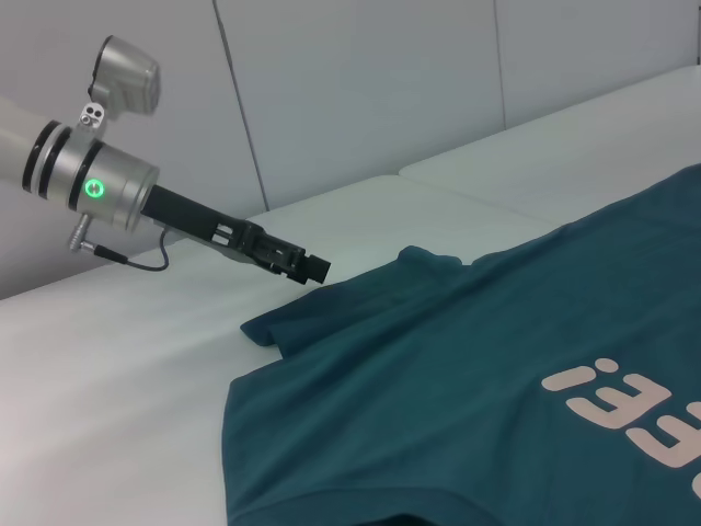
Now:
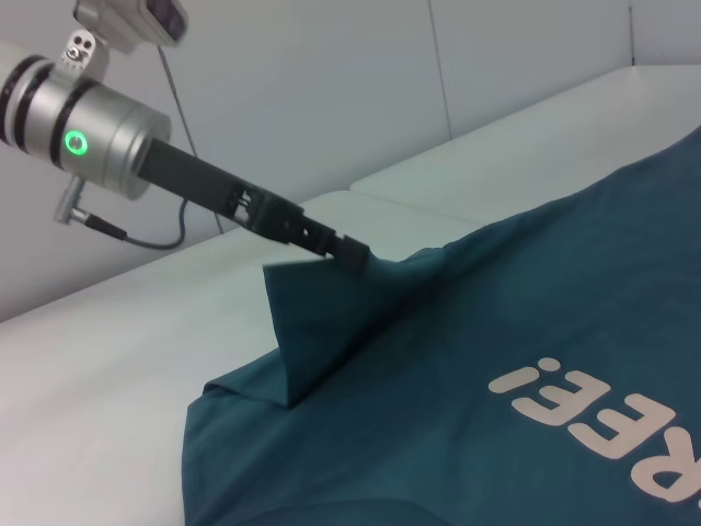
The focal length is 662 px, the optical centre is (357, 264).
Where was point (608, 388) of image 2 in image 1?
[669, 394]
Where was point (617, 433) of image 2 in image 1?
[677, 441]
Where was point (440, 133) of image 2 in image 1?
[493, 123]
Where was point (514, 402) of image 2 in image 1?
[568, 402]
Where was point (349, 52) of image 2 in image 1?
[407, 35]
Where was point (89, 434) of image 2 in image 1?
[131, 401]
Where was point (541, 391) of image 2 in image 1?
[598, 392]
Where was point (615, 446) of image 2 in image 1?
[675, 454]
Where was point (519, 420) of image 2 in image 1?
[574, 420]
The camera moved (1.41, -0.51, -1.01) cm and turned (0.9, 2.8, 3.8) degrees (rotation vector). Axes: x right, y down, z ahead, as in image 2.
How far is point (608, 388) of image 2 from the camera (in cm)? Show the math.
In image 1: (669, 394)
Lens distortion: small
Corrected for the turn = (669, 394) rotated by (-0.9, -2.8, -3.8) degrees = (639, 382)
Disparity in x = 639 - 608 = 31 px
Pixels from centre = 639 - 357 = 282 px
Depth = (focal length * move right - pixels from centre * move ahead) / disparity = (662 * 1.41 - 282 * (-1.01)) / 31 = (933.42 - (-284.82)) / 31 = 1218.24 / 31 = 39.3 cm
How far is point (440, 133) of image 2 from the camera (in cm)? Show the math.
In image 1: (493, 123)
Lens distortion: small
Corrected for the turn = (493, 123) rotated by (-0.9, -2.8, -3.8) degrees = (450, 127)
Disparity in x = 450 - 440 = 10 px
Pixels from centre = 450 - 357 = 93 px
Depth = (focal length * move right - pixels from centre * move ahead) / disparity = (662 * 1.41 - 93 * (-1.01)) / 10 = (933.42 - (-93.93)) / 10 = 1027.35 / 10 = 102.7 cm
